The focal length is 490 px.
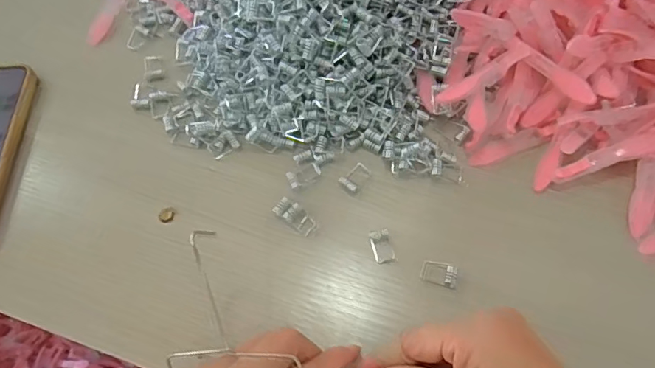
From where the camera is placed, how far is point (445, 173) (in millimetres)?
349

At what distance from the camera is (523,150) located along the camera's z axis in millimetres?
348

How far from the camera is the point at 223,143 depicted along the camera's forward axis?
36.8 centimetres

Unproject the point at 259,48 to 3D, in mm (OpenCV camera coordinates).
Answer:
(-51, -101, 369)

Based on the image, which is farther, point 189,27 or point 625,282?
point 189,27

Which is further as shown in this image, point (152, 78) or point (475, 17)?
point (152, 78)

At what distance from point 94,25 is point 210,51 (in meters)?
0.120

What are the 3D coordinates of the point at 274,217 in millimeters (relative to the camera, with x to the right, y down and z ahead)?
(-37, 23, 341)

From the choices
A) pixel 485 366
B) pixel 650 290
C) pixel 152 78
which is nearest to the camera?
pixel 485 366

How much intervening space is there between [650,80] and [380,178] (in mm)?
218

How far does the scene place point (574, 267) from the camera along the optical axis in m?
0.323

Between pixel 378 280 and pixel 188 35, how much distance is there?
0.249 meters

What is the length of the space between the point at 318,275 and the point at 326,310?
2.3 centimetres

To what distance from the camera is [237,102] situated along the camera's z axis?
37.1 centimetres

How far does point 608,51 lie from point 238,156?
28.5 centimetres

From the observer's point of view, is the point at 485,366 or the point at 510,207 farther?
the point at 510,207

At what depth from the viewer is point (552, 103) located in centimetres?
34.9

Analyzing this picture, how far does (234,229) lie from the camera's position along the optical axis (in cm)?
34.0

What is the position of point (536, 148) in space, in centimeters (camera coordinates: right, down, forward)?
(15.2, -2.6, 34.7)

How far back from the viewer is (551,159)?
341mm

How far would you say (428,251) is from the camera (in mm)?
325

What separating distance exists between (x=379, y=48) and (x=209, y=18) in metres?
0.143

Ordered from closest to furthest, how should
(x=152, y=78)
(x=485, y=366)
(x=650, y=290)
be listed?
(x=485, y=366) → (x=650, y=290) → (x=152, y=78)
